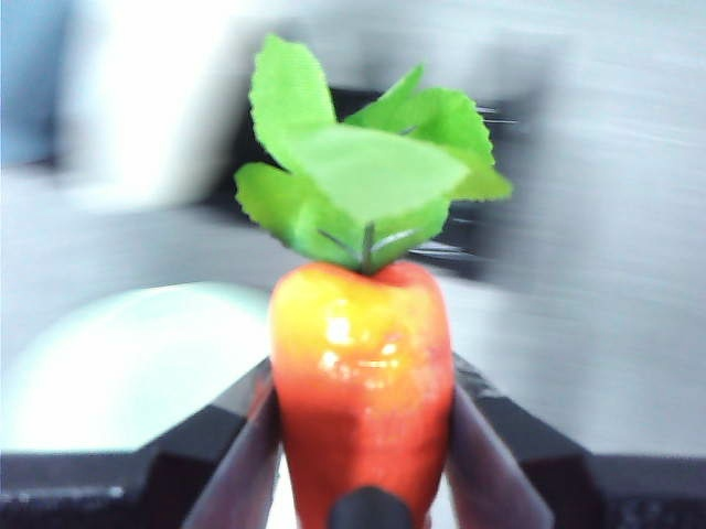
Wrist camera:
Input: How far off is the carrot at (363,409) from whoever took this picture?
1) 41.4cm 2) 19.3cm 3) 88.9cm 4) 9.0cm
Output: 4
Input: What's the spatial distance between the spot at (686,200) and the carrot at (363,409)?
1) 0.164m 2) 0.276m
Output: 2
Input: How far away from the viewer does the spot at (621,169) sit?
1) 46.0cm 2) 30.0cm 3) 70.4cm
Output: 2
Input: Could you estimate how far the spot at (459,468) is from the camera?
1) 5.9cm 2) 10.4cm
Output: 2
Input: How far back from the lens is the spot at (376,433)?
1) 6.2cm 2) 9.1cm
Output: 2
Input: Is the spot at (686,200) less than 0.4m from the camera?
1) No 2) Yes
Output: 2
